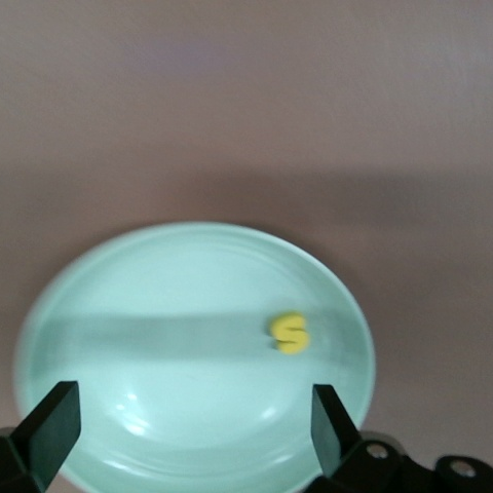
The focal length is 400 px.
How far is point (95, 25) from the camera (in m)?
0.185
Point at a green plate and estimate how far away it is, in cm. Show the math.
Pixel: (157, 318)
Opposite edges: (16, 357), (373, 357)
Size in pixels = 373 - 16 = 357 px
Actual size ≈ 19.7 cm
Distance from the camera = focal length · actual size / size in pixels = 400 · 19.7 / 357 = 22.1 cm
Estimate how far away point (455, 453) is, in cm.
28.8
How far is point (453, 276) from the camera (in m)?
0.241
